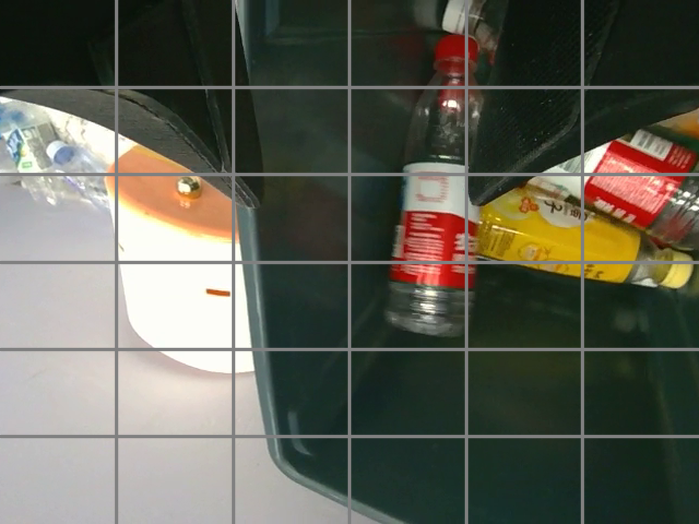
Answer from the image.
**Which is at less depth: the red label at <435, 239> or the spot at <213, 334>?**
The red label at <435, 239>

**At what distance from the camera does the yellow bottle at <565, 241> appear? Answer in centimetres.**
38.4 cm

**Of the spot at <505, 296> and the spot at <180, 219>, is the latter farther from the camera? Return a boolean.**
False

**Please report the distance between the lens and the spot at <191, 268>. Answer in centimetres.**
40.5 cm

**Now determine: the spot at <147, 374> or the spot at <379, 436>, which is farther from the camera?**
The spot at <147, 374>

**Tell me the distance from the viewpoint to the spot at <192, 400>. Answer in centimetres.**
45.5 cm

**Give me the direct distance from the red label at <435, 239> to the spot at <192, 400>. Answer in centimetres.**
28.4 cm

